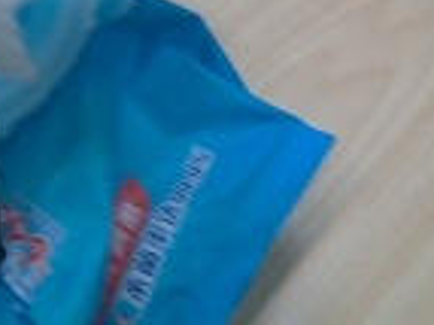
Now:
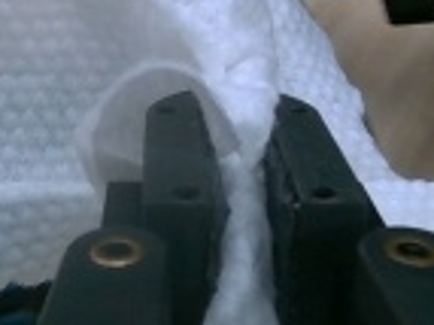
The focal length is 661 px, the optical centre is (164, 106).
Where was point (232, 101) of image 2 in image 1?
out of view
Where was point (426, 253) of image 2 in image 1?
on the gripper
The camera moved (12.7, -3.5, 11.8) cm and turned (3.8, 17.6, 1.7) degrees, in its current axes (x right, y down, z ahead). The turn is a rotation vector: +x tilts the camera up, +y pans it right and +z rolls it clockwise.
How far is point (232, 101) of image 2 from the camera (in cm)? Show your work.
In image 1: out of view, so can't triangulate
Depth ≈ 9.5 cm
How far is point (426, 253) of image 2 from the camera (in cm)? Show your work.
In image 1: it moves with the camera, so can't triangulate
Depth ≈ 6.5 cm
